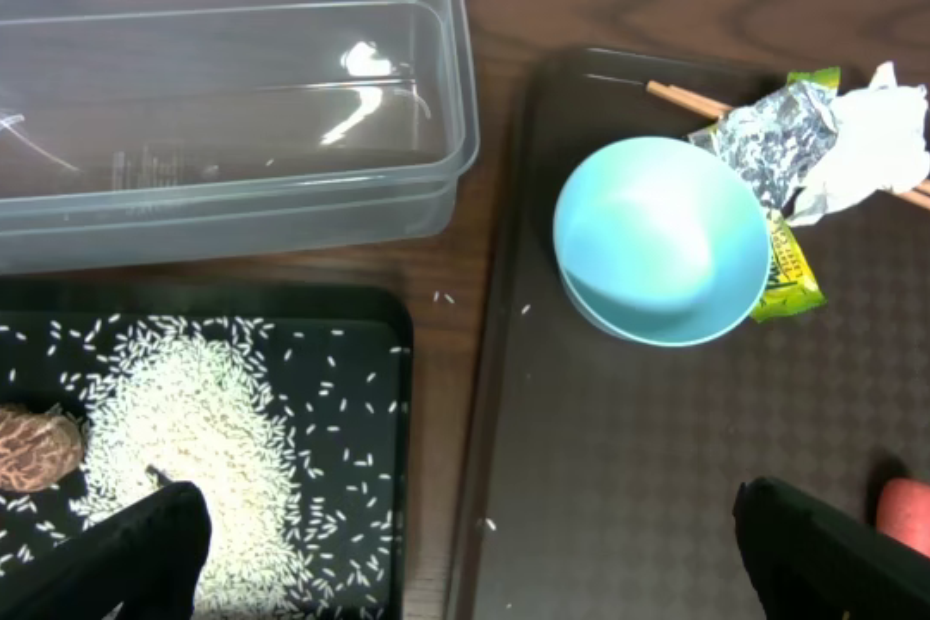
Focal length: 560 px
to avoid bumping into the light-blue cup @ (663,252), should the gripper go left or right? Left
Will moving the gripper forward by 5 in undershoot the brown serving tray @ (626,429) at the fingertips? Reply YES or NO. YES
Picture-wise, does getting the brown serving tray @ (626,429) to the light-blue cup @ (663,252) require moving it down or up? Up
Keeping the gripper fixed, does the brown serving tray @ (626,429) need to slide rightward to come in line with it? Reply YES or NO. NO
